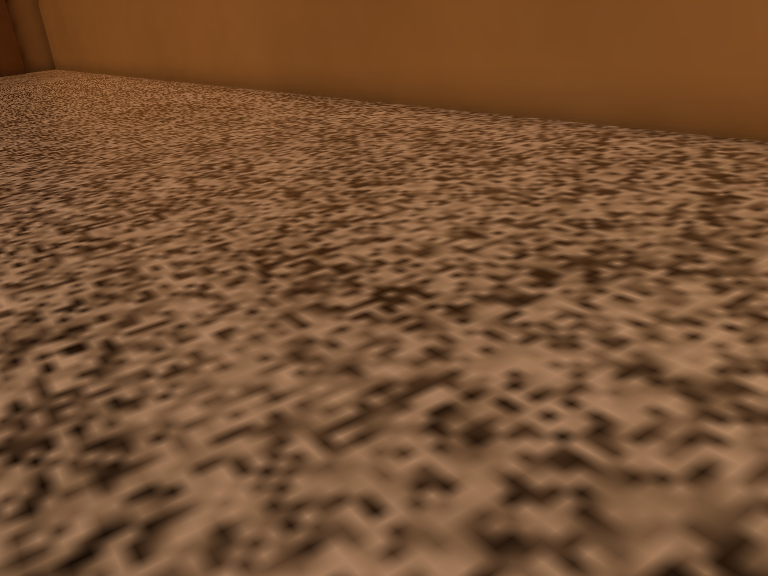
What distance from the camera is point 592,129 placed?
53.2cm

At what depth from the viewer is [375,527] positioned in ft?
0.499

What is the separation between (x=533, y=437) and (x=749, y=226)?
18.9 centimetres

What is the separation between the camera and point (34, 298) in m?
0.307

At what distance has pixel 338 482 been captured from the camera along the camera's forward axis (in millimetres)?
168

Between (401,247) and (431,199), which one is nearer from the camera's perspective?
(401,247)

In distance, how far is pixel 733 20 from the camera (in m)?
0.437

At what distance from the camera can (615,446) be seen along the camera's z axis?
0.170m

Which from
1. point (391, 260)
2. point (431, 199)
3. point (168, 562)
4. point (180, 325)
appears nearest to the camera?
point (168, 562)

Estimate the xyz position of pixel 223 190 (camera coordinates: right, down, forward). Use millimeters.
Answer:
(-109, -66, 464)

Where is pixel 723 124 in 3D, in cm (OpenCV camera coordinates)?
(23.0, -11.1, 46.3)

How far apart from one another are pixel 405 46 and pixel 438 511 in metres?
0.647

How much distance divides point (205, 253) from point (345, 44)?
551 mm

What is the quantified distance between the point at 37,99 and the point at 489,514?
1.394 m

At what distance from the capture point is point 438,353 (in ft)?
0.732

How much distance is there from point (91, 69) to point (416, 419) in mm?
2049

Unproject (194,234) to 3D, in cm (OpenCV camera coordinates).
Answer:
(-10.4, -2.9, 37.5)

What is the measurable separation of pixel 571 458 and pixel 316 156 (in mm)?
412

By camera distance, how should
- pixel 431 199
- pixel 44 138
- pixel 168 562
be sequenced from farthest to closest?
pixel 44 138 > pixel 431 199 > pixel 168 562

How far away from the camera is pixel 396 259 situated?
30.8cm

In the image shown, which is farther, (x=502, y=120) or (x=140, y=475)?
(x=502, y=120)

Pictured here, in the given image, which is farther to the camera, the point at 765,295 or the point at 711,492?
the point at 765,295

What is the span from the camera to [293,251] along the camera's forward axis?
1.089 ft
